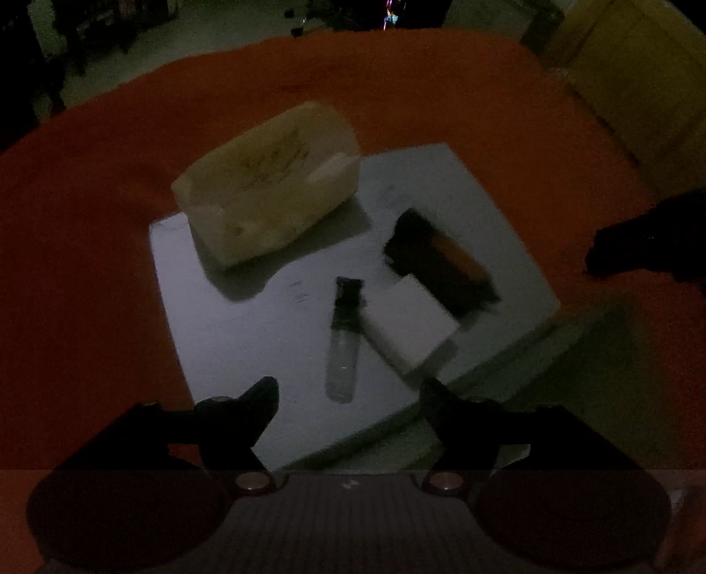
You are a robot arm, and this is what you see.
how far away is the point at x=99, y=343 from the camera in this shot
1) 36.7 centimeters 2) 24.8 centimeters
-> 2
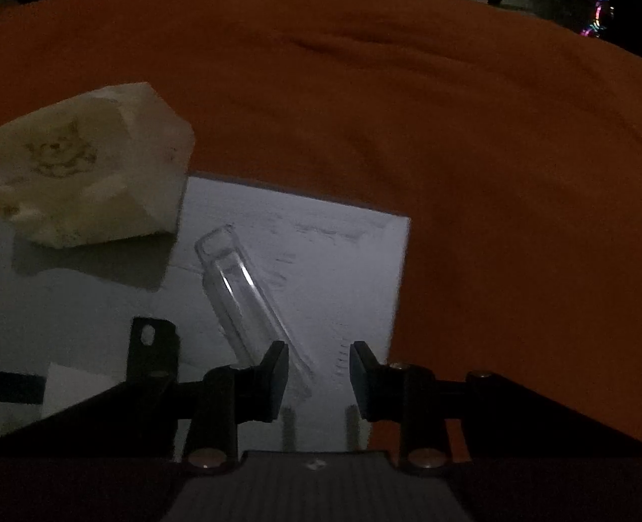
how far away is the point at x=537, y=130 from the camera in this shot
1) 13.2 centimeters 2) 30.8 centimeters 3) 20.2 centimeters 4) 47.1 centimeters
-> 2
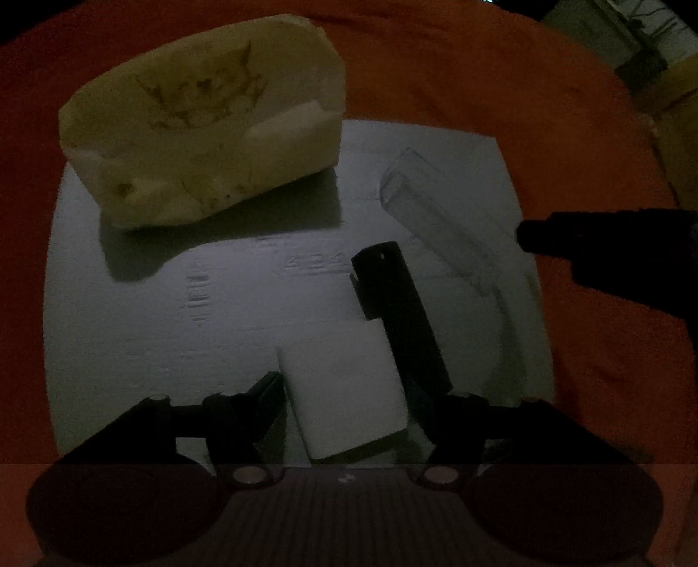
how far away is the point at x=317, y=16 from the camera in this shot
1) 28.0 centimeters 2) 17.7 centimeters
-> 1
